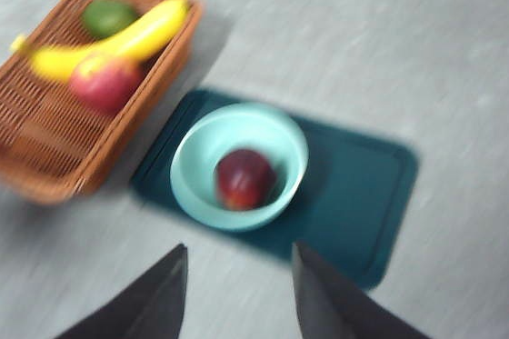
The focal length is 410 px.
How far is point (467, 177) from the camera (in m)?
0.392
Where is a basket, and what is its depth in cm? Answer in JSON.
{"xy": [23, 145], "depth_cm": 48.4}
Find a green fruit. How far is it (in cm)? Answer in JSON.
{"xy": [108, 15], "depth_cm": 50.8}
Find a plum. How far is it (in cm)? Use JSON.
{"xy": [244, 177], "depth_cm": 36.3}
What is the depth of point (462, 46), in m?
0.471
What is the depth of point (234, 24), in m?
0.549
